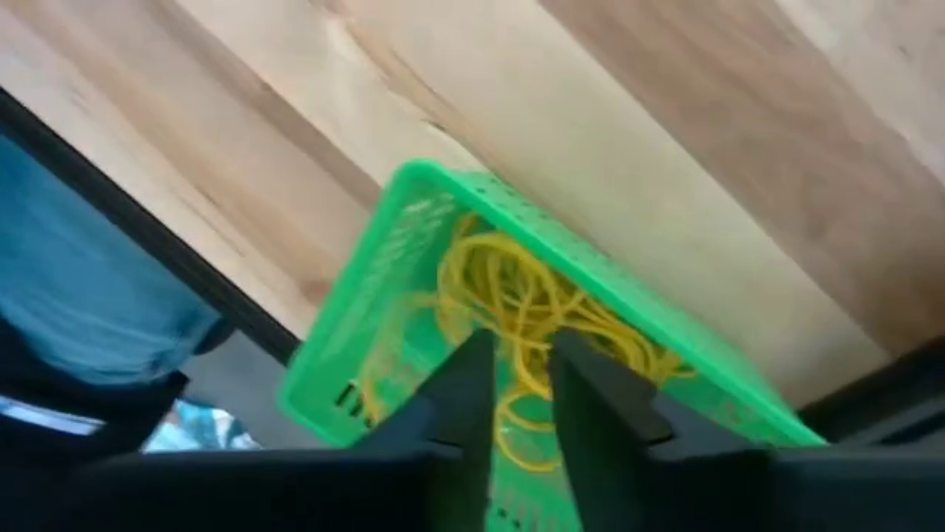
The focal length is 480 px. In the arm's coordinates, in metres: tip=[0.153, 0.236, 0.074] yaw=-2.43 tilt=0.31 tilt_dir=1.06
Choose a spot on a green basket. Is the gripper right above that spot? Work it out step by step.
Green basket: at (369, 355)
Where the gripper would land: (569, 233)
Gap right in the image ~ -0.077 m
Gap up in the image ~ -0.060 m
Image right, in the arm's axes = (cos(yaw), sin(yaw)) = (cos(-2.43), sin(-2.43)) = (-0.757, -0.653)
Image up, in the arm's axes = (-sin(yaw), cos(yaw)) = (0.653, -0.757)
Move = gap right * image right + gap up * image up = -0.077 * (-0.757, -0.653) + (-0.060) * (0.653, -0.757) = (0.019, 0.096) m
New position = tip + move = (0.153, 0.236) + (0.019, 0.096) = (0.172, 0.332) m
Length of the move = sqrt(0.019**2 + 0.096**2) = 0.098 m
Lined up (within 0.02 m)? 0.098 >= 0.02, so no
